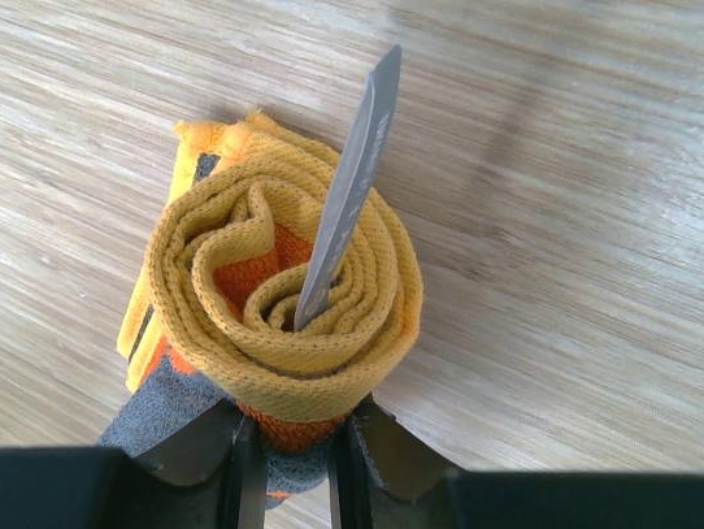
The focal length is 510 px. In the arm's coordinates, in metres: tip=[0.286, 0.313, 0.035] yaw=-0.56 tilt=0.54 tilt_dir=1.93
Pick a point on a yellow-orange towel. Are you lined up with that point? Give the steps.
Yellow-orange towel: at (224, 269)
Going straight down, the gripper lands at: (328, 335)
Gap right in the image: about -0.008 m
Gap up in the image: about 0.041 m
Image right, in the arm's axes = (cos(yaw), sin(yaw)) = (cos(-0.56), sin(-0.56)) = (0.847, -0.531)
Image up, in the arm's axes = (-sin(yaw), cos(yaw)) = (0.531, 0.847)
Move = gap right * image right + gap up * image up = -0.008 * (0.847, -0.531) + 0.041 * (0.531, 0.847) = (0.015, 0.039) m
New position = tip + move = (0.286, 0.313) + (0.015, 0.039) = (0.301, 0.352) m
Length of the move = sqrt(0.015^2 + 0.039^2) = 0.042 m
Lined up (within 0.02 m)? 0.042 >= 0.02, so no
